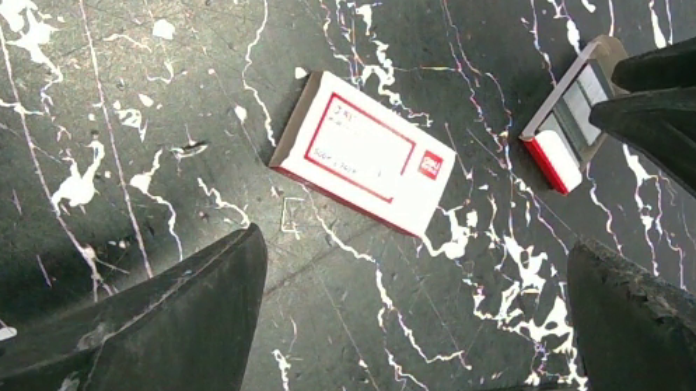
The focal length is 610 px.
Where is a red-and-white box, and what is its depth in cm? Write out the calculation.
Location: (350, 150)
Edge pixels: (344, 202), (388, 111)
Apparent size = √((388 − 344)² + (202 − 111)²) = 101 px
Real size ≈ 3.9 cm
Distance from the camera = focal length × real size / apparent size = 610 × 3.9 / 101 = 23.6 cm
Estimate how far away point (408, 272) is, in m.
0.257
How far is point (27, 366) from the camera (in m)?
0.067
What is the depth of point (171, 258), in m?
0.200
